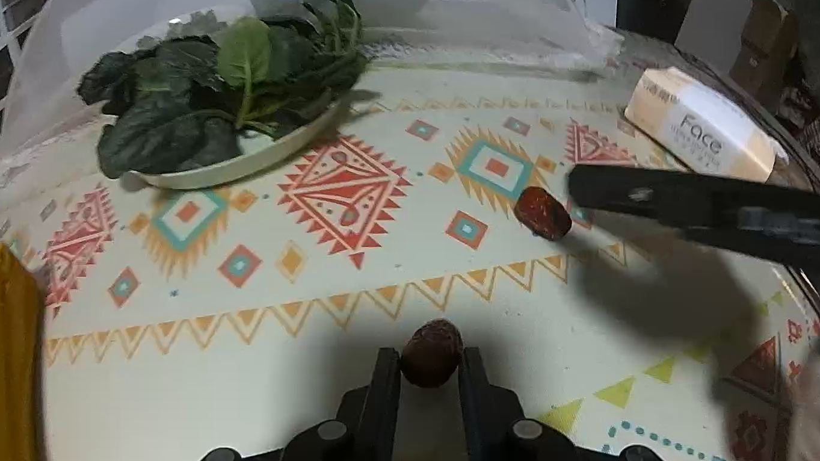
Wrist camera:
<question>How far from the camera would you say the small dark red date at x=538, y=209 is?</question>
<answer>17.4 cm</answer>
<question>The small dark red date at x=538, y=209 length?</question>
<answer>3.0 cm</answer>
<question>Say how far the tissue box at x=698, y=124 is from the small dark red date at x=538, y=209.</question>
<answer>18.4 cm</answer>
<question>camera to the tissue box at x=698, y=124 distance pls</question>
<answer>22.0 cm</answer>
